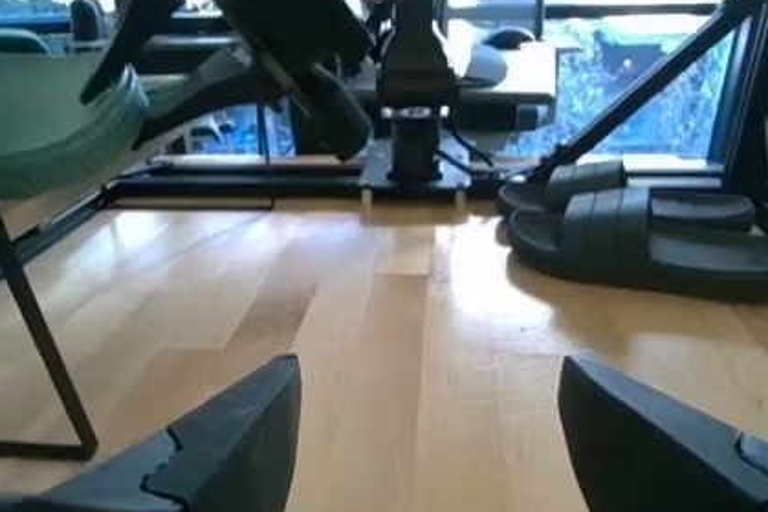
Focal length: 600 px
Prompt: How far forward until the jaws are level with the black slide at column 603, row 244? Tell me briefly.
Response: The black slide at column 603, row 244: 36.7 cm.

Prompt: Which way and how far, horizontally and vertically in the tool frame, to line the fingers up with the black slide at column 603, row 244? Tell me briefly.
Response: The gripper should go 17.1 cm right and 8.2 cm down.

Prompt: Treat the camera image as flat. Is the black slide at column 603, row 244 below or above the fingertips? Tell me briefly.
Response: In the camera image, the black slide at column 603, row 244 is above the fingertips.

